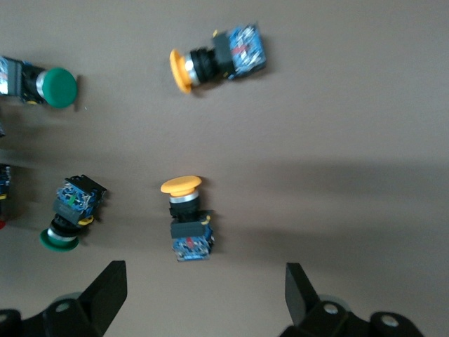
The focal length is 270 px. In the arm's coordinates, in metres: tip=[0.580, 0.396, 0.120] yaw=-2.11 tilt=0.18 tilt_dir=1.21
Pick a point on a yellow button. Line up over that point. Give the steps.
Yellow button: pixel (181, 186)
Spot straight below the gripper: (235, 211)
Gap right in the picture ≈ -0.045 m
Gap up in the picture ≈ 0.032 m
Picture right, in the arm's axes = (cos(yaw), sin(yaw)) = (cos(-2.11), sin(-2.11)) = (-0.513, -0.858)
Picture up, in the arm's axes = (-sin(yaw), cos(yaw)) = (0.858, -0.513)
Move = gap right * picture right + gap up * picture up = -0.045 * (-0.513, -0.858) + 0.032 * (0.858, -0.513) = (0.051, 0.022) m
New position = tip + move = (0.580, 0.396) + (0.051, 0.022) = (0.631, 0.418) m
Length of the move = sqrt(0.051^2 + 0.022^2) = 0.056 m
Already lined up (within 0.02 m)? 0.056 >= 0.02, so no
